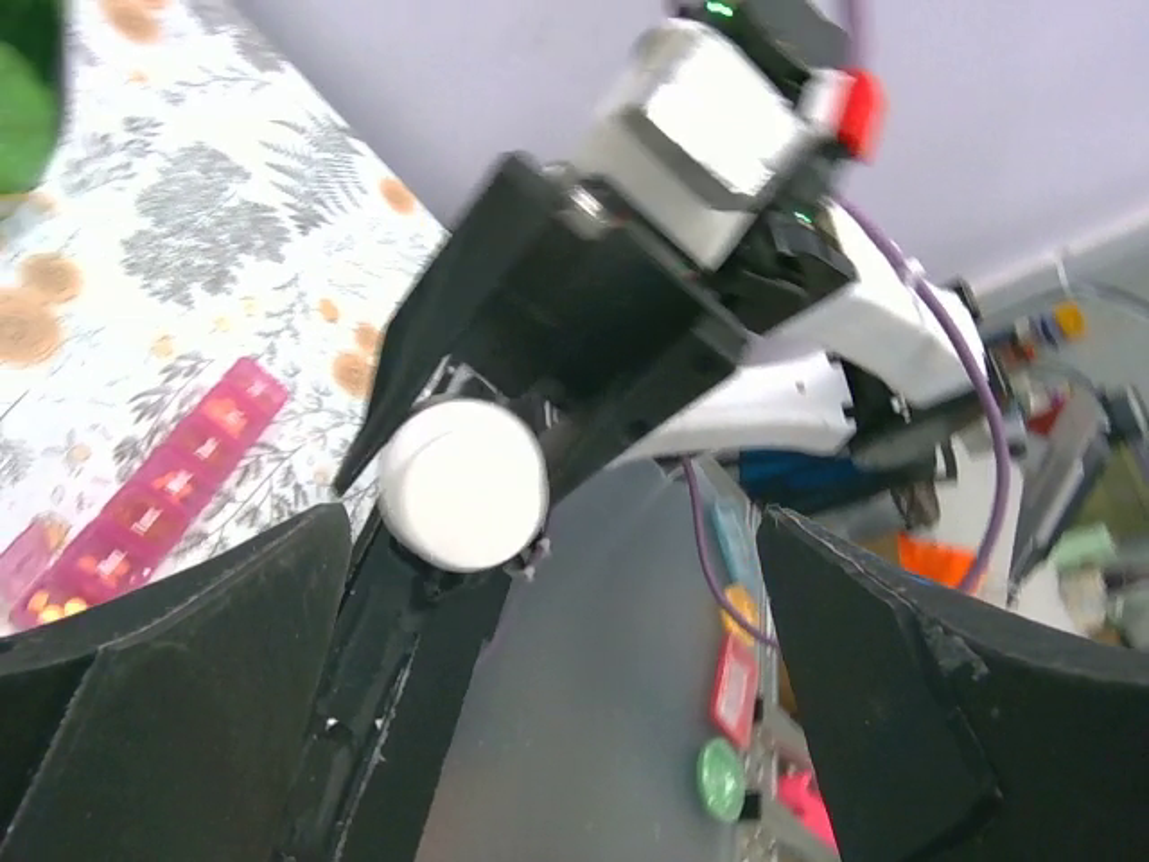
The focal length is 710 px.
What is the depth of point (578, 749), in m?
0.589
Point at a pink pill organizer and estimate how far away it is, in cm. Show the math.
Position in the image: (114, 557)
Edges: (126, 484), (181, 537)
Apparent span = √((181 - 126)² + (537 - 484)²) = 76 px
Physical span ≈ 4.0 cm
Depth = focal length · physical span / apparent span = 710 · 4.0 / 76 = 37.4 cm
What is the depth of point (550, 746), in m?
0.567
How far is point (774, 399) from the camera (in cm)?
50.7
